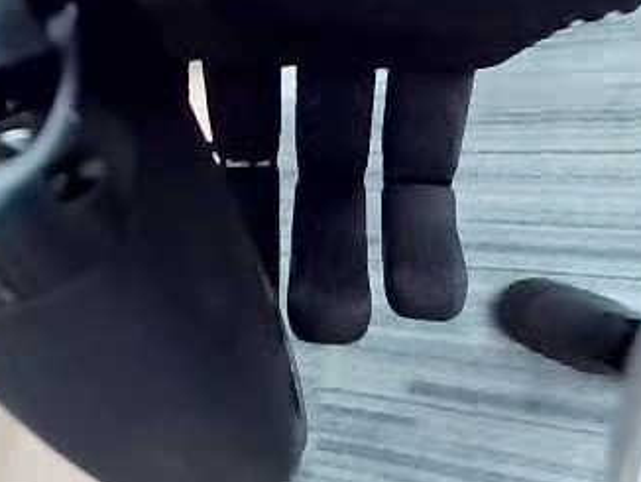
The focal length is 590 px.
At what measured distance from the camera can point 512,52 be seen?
77 millimetres

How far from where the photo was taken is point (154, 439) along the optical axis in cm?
7.6

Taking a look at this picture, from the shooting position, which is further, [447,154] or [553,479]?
[553,479]

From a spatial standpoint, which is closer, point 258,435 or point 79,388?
point 79,388

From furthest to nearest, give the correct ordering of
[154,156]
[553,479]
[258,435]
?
[553,479] → [258,435] → [154,156]

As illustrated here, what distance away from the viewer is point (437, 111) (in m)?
0.122

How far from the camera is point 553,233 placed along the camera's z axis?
0.578m

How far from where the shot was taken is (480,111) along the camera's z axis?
61.3 cm

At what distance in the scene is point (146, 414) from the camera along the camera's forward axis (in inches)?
2.84

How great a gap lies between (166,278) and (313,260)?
0.067 metres

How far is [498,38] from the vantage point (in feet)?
0.230

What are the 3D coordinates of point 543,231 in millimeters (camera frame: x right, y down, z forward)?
(215, -11, 581)

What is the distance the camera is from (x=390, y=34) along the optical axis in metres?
0.067

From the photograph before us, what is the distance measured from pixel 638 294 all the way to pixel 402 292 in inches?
19.91

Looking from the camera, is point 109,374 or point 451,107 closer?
point 109,374

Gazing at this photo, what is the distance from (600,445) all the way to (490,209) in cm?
23.2

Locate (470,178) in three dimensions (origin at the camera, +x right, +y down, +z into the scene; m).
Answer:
(0.154, -0.066, 0.611)

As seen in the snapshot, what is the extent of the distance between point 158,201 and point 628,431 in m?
0.098

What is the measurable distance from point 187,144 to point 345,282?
0.070 metres

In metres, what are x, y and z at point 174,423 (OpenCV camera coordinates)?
(-0.018, 0.023, 0.075)

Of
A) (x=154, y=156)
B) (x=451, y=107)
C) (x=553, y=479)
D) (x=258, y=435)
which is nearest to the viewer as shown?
(x=154, y=156)

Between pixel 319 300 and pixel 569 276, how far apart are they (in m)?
0.502

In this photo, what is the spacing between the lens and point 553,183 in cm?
58.3
